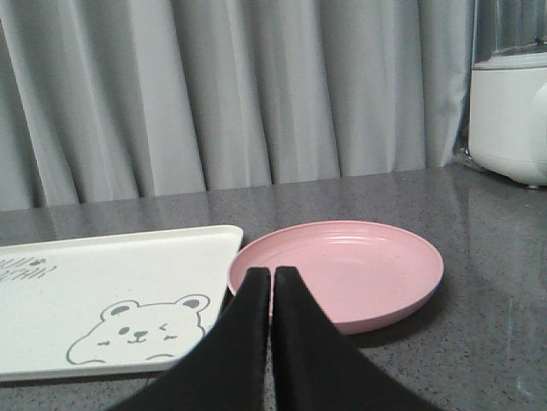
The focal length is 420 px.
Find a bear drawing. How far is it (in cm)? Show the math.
Location: (133, 333)
Edges: (83, 336), (201, 325)
Size in pixels = sqrt((201 - 83)^2 + (336 - 325)^2) = 119 px
Physical size: about 10.6 cm
Distance from the camera = focal length * physical size / size in pixels = 420 * 10.6 / 119 = 37.4 cm
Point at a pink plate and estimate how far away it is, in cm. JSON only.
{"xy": [369, 273], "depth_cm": 41.4}
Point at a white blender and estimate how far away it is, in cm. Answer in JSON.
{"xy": [508, 109], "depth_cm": 59.0}
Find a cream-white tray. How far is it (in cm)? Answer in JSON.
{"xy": [113, 304], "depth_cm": 42.1}
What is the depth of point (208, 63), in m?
0.764
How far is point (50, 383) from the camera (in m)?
0.326
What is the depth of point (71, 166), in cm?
82.7
